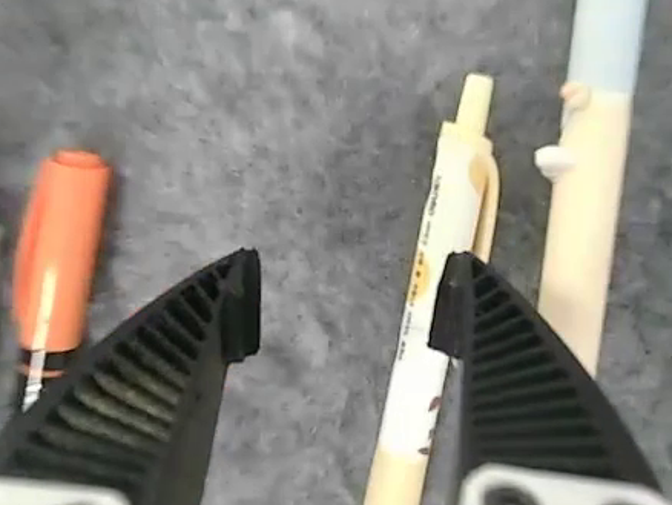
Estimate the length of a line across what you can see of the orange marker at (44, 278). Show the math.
Physical span ~ 1.7 cm
Opposite edges: (13, 272), (91, 287)
Apparent span = sqrt((91 - 13)**2 + (287 - 272)**2) = 79 px
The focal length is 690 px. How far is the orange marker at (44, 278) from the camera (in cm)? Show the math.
Distance from the camera = focal length * physical span / apparent span = 690 * 1.7 / 79 = 14.8 cm
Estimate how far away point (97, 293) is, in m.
0.152
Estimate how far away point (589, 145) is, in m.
0.132
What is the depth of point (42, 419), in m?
0.085
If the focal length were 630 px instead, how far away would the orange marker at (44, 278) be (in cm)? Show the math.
Distance from the camera = focal length * physical span / apparent span = 630 * 1.7 / 79 = 13.6 cm
